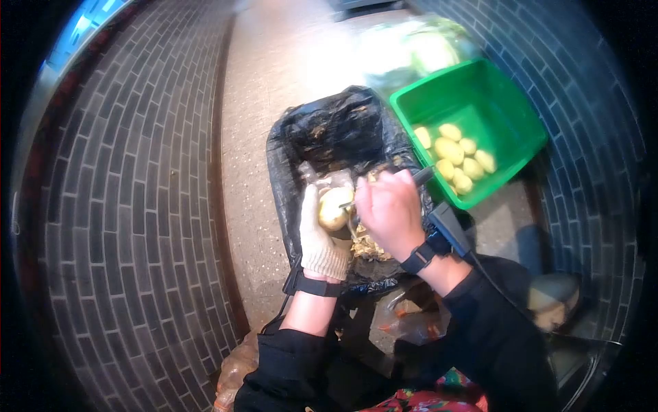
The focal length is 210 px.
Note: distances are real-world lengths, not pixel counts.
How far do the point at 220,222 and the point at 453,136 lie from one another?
112.3cm

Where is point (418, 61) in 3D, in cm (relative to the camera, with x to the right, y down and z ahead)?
(31.8, -54.2, 58.8)

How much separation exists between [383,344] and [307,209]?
750mm

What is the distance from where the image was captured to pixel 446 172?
66.2 centimetres

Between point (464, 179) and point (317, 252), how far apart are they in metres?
0.63

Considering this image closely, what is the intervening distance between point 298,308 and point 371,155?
0.62 m

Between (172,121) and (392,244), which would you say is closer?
(392,244)

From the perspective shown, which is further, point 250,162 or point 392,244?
point 250,162

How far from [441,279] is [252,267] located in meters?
0.86

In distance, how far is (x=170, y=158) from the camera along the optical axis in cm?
68.3

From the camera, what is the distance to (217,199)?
3.123 ft

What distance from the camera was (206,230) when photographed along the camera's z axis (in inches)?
32.18

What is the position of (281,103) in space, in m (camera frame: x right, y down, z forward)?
(-0.266, -0.562, 1.002)

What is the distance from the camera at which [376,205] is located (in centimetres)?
24.4

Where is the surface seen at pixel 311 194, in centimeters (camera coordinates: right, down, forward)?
(-2.8, -2.0, 28.6)

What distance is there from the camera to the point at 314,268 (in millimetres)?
281

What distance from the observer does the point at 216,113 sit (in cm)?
106.4

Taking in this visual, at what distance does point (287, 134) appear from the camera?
0.60 metres

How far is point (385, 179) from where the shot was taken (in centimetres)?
27.5

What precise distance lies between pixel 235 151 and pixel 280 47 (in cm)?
81.8
